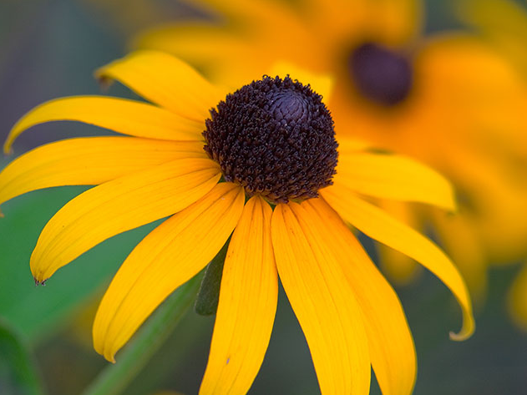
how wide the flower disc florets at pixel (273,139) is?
1.6cm
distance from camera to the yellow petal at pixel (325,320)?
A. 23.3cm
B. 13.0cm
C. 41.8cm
B
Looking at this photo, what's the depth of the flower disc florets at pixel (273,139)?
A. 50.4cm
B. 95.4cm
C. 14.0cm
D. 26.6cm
C
